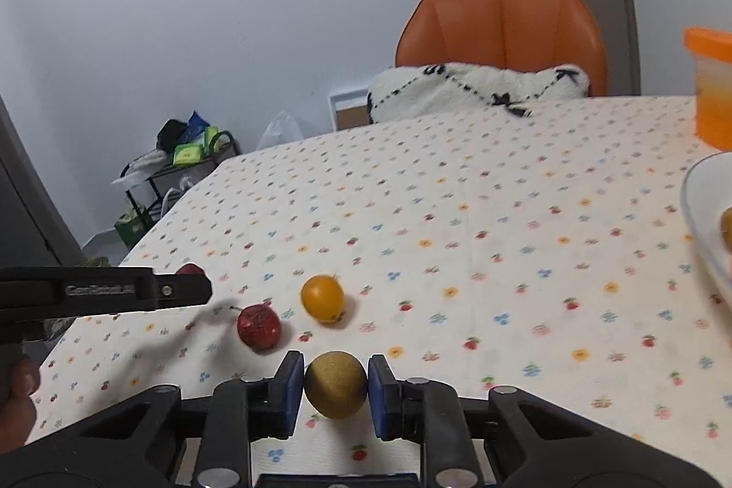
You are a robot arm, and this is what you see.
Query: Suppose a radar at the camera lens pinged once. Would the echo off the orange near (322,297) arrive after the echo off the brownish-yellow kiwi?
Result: yes
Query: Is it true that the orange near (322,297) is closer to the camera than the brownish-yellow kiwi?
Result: no
